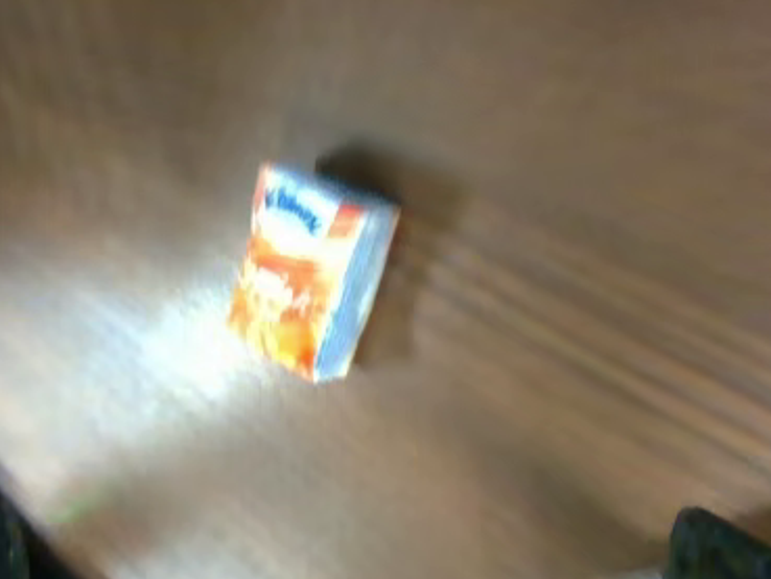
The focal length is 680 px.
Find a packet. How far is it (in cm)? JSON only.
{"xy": [320, 235], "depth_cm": 24.4}
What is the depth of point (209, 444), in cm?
34.9
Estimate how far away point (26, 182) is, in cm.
41.9
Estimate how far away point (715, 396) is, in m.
0.20
